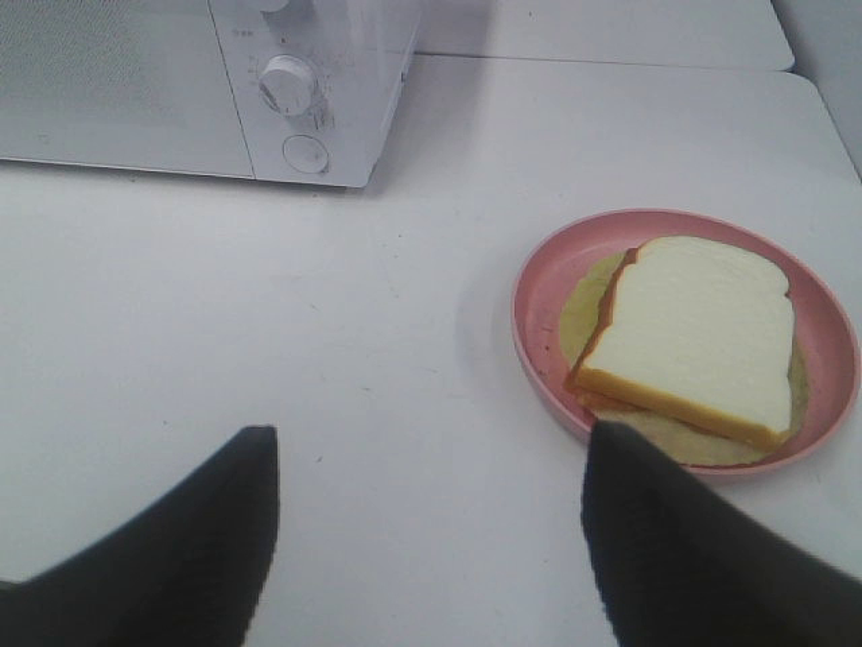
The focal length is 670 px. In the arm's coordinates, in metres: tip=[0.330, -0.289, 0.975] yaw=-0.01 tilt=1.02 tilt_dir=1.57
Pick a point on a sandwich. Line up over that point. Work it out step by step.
Sandwich: pixel (692, 337)
Spot straight below the gripper: below the image
Error right in the image: about 0.156 m
Error up in the image: about 0.168 m
Image right, in the arm's axes = (cos(yaw), sin(yaw)) = (cos(-0.01), sin(-0.01)) = (1.000, -0.010)
Image up, in the arm's axes = (-sin(yaw), cos(yaw)) = (0.010, 1.000)
Move = error right * image right + error up * image up = 0.156 * (1.000, -0.010) + 0.168 * (0.010, 1.000) = (0.158, 0.166) m
Target = tip + move = (0.330, -0.289) + (0.158, 0.166) = (0.488, -0.123) m
Distance to move = sqrt(0.158^2 + 0.166^2) = 0.229 m
Lined up before moving (within 0.02 m)? 0.229 >= 0.02, so no
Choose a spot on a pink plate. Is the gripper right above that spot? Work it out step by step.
Pink plate: pixel (539, 337)
Spot straight below the gripper: below the image
Error right in the image: about 0.079 m
Error up in the image: about 0.204 m
Image right, in the arm's axes = (cos(yaw), sin(yaw)) = (cos(-0.01), sin(-0.01)) = (1.000, -0.010)
Image up, in the arm's axes = (-sin(yaw), cos(yaw)) = (0.010, 1.000)
Move = error right * image right + error up * image up = 0.079 * (1.000, -0.010) + 0.204 * (0.010, 1.000) = (0.081, 0.203) m
Target = tip + move = (0.330, -0.289) + (0.081, 0.203) = (0.411, -0.086) m
Distance to move = sqrt(0.081^2 + 0.203^2) = 0.219 m
Lined up (within 0.02 m)? 0.219 >= 0.02, so no
